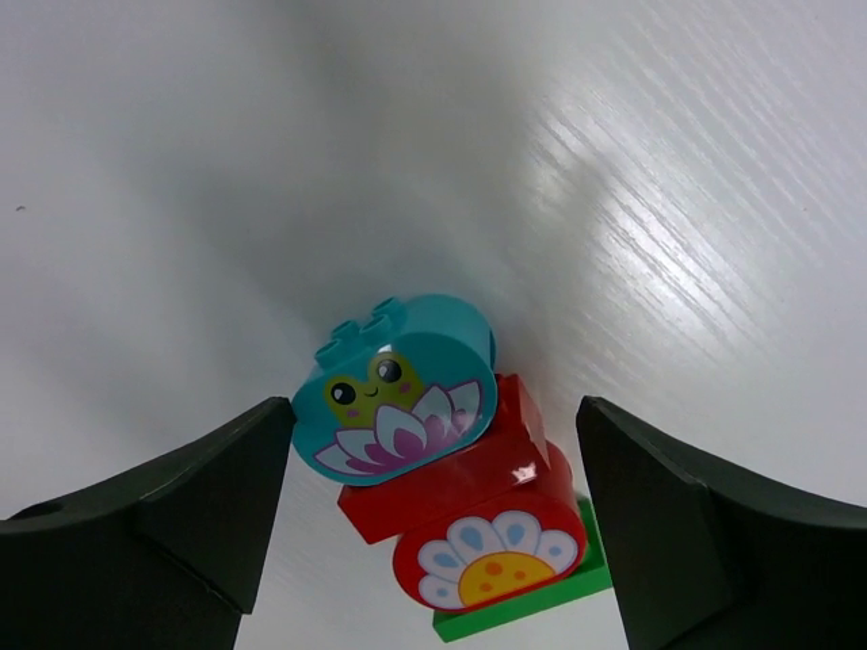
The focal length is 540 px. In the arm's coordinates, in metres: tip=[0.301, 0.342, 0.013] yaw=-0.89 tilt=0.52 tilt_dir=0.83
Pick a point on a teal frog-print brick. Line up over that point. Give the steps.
Teal frog-print brick: pixel (392, 386)
Going straight down, the gripper lands at: (433, 408)
Error right in the image ≈ -0.010 m
Error up in the image ≈ 0.010 m
Image right, in the arm's axes = (cos(yaw), sin(yaw)) = (cos(-0.89), sin(-0.89)) = (0.629, -0.777)
Image up, in the arm's axes = (-sin(yaw), cos(yaw)) = (0.777, 0.629)
Move = error right × image right + error up × image up = -0.010 × (0.629, -0.777) + 0.010 × (0.777, 0.629) = (0.001, 0.014) m
New position = tip + move = (0.301, 0.342) + (0.001, 0.014) = (0.302, 0.356) m
Length of the move = √(0.001² + 0.014²) = 0.014 m
Lined up already (within 0.02 m)? 0.014 < 0.02, so yes
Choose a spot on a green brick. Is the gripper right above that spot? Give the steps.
Green brick: pixel (529, 612)
Going straight down, the gripper lands at: (433, 408)
Error right in the image ≈ 0.031 m
Error up in the image ≈ -0.075 m
Image right, in the arm's axes = (cos(yaw), sin(yaw)) = (cos(-0.89), sin(-0.89)) = (0.629, -0.777)
Image up, in the arm's axes = (-sin(yaw), cos(yaw)) = (0.777, 0.629)
Move = error right × image right + error up × image up = 0.031 × (0.629, -0.777) + (-0.075) × (0.777, 0.629) = (-0.039, -0.071) m
New position = tip + move = (0.301, 0.342) + (-0.039, -0.071) = (0.262, 0.271) m
Length of the move = √((-0.039)² + (-0.071)²) = 0.081 m
Lined up (within 0.02 m)? 0.081 ≥ 0.02, so no
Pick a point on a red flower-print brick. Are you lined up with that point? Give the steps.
Red flower-print brick: pixel (495, 547)
Going straight down, the gripper lands at: (433, 408)
Error right in the image ≈ 0.018 m
Error up in the image ≈ -0.044 m
Image right, in the arm's axes = (cos(yaw), sin(yaw)) = (cos(-0.89), sin(-0.89)) = (0.629, -0.777)
Image up, in the arm's axes = (-sin(yaw), cos(yaw)) = (0.777, 0.629)
Move = error right × image right + error up × image up = 0.018 × (0.629, -0.777) + (-0.044) × (0.777, 0.629) = (-0.023, -0.042) m
New position = tip + move = (0.301, 0.342) + (-0.023, -0.042) = (0.278, 0.300) m
Length of the move = √((-0.023)² + (-0.042)²) = 0.048 m
Lined up (within 0.02 m)? 0.048 ≥ 0.02, so no
